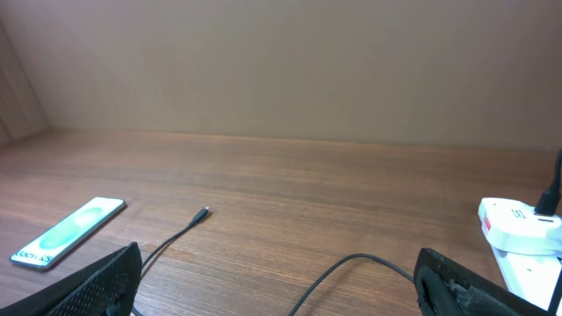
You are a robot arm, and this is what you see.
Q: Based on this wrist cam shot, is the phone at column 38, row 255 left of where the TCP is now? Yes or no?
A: Yes
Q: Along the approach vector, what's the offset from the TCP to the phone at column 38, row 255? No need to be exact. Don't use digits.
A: Eight inches
